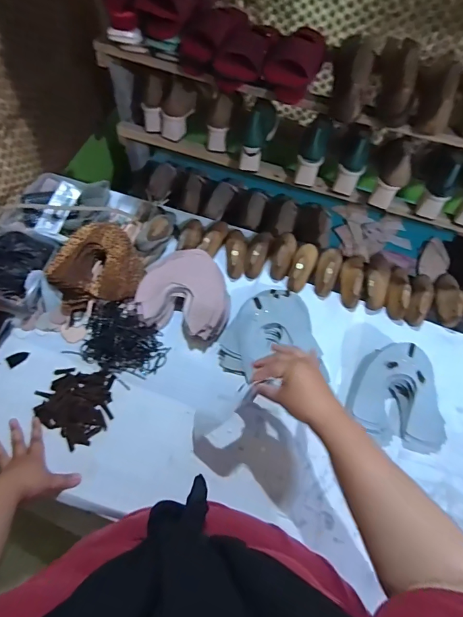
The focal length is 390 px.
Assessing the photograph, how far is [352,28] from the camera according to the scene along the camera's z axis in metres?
0.941

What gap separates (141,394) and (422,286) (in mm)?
647

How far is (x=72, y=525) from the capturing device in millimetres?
639

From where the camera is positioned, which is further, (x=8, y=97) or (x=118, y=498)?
(x=8, y=97)

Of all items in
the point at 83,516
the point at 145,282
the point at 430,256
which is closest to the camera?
the point at 83,516

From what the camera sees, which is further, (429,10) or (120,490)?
(429,10)

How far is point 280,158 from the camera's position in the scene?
1.210 metres

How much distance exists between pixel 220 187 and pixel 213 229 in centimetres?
21.6

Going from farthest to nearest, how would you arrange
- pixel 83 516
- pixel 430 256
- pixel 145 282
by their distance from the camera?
pixel 430 256 → pixel 145 282 → pixel 83 516

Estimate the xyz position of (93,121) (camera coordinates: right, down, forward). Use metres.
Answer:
(-0.440, -0.596, 1.201)

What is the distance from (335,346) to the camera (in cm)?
81.9

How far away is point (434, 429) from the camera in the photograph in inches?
28.97

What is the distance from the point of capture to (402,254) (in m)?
1.153

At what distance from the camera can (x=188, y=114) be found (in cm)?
93.0

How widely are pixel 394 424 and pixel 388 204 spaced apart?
471mm

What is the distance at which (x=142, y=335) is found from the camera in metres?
0.795

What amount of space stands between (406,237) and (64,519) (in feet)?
3.670

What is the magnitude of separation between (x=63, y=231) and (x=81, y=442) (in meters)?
0.499

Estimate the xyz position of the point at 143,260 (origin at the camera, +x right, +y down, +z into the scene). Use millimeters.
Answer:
(-200, -109, 862)

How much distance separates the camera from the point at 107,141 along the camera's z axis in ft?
4.329

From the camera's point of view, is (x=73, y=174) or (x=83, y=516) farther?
(x=73, y=174)

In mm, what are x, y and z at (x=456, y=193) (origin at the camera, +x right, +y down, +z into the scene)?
(474, -246, 830)

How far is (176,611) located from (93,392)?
1.753ft
